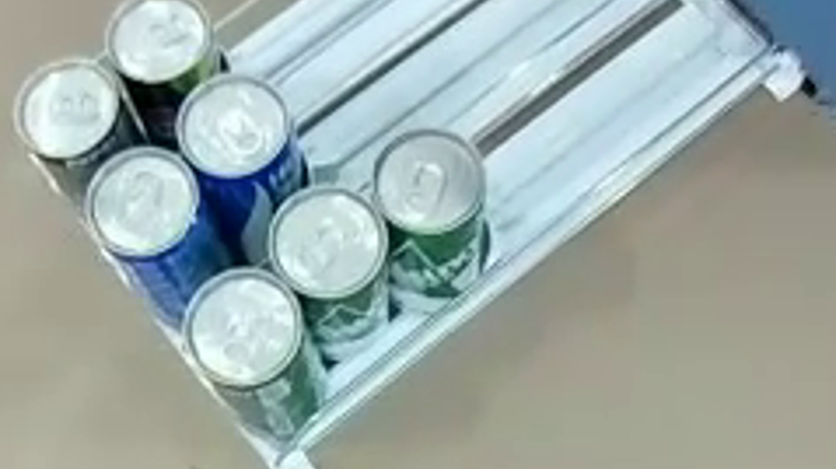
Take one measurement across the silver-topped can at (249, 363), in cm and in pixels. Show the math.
Physical span ≈ 5.0 cm
Edge pixels: (217, 392), (304, 316)
Span in pixels = √((304 - 217)² + (392 - 316)²) = 116 px
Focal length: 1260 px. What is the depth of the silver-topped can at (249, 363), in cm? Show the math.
Depth = focal length · physical span / span in pixels = 1260 · 5.0 / 116 = 54.3 cm
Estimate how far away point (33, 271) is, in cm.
69.4
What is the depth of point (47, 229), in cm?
70.1
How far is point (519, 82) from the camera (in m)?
0.717
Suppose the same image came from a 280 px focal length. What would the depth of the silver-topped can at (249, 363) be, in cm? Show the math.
Depth = focal length · physical span / span in pixels = 280 · 5.0 / 116 = 12.1 cm
